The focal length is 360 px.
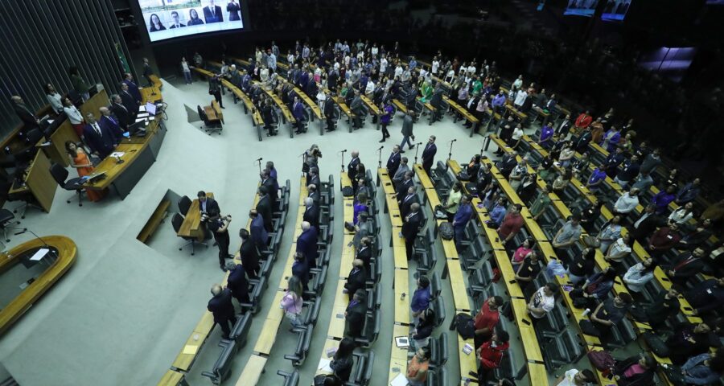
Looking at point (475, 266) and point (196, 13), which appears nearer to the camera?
point (475, 266)

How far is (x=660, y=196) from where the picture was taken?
8.90m

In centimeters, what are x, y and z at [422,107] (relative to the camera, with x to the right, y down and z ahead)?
(260, -366, 1542)

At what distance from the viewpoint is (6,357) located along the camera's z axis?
5180mm

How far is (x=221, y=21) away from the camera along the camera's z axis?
18.5 metres

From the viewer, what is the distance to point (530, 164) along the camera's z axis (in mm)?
11438

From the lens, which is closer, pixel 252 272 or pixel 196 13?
pixel 252 272

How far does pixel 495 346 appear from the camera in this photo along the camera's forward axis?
17.1ft

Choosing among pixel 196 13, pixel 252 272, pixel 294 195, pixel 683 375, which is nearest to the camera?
pixel 683 375

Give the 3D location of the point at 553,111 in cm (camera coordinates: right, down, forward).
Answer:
(748, -320, 1412)

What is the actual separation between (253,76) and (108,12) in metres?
6.70

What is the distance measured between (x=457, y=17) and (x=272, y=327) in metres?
20.0

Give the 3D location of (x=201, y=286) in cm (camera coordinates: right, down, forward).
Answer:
(-343, 200, 770)

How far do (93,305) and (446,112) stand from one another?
13.9 meters

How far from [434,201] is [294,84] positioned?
34.6ft

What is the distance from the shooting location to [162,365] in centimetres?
627

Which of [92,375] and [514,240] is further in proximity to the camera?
[514,240]

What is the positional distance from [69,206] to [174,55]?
1489 centimetres

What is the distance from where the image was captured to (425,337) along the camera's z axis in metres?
5.83

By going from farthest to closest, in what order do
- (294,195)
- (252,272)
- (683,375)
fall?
(294,195) → (252,272) → (683,375)

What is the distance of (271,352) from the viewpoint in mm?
6445

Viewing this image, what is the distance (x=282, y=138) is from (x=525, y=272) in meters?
9.90

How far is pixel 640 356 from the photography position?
16.7ft
